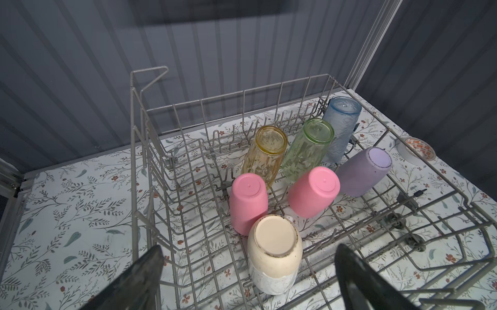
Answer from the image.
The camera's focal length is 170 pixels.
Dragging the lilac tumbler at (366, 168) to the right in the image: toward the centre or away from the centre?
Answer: away from the centre
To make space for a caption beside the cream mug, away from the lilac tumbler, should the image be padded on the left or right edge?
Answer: left
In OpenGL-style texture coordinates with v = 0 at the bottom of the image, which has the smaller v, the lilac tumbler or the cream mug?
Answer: the cream mug
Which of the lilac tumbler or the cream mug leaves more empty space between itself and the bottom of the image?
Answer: the lilac tumbler
